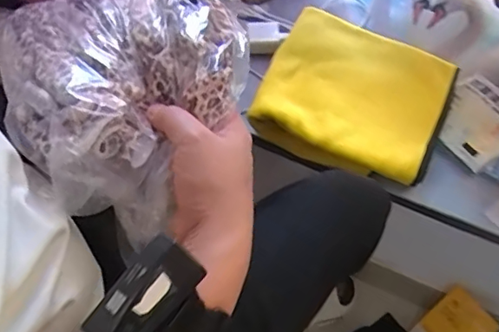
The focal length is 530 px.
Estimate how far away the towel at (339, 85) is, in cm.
79.6
